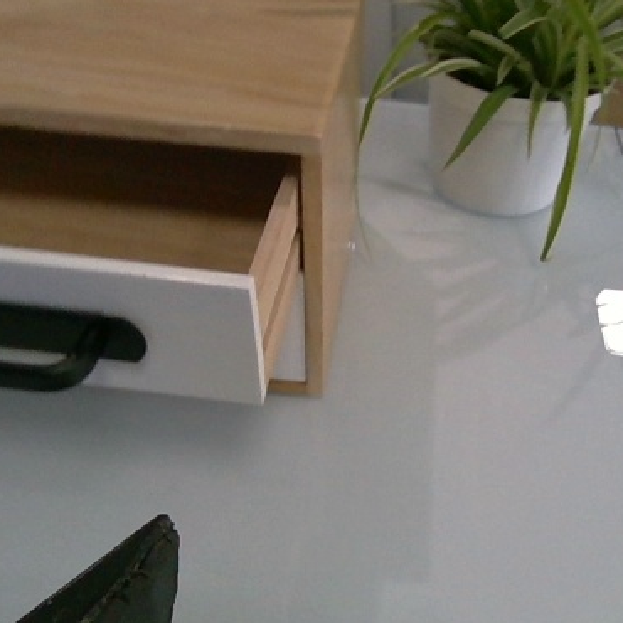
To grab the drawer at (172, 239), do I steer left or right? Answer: I'd say left.
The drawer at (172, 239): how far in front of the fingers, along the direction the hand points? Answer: 32.3cm from the fingertips.
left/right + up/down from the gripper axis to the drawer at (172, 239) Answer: The gripper should go 14.7cm left and 5.2cm down.
